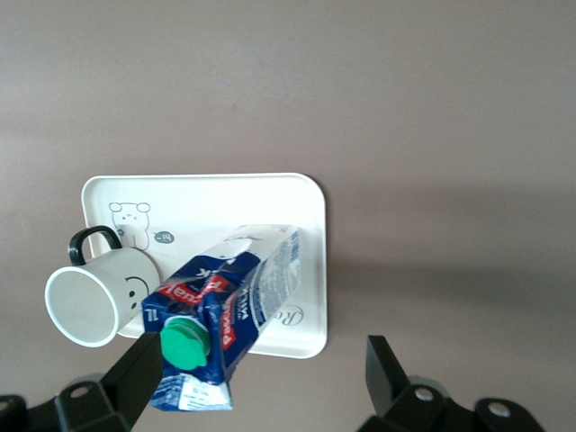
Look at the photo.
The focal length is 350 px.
[INFO] the milk @ (229, 306) along-axis offset from the gripper tips (cm): 6.7
[INFO] the milk @ (229, 306) offset from gripper (L/R) (cm): 2.9 to the left
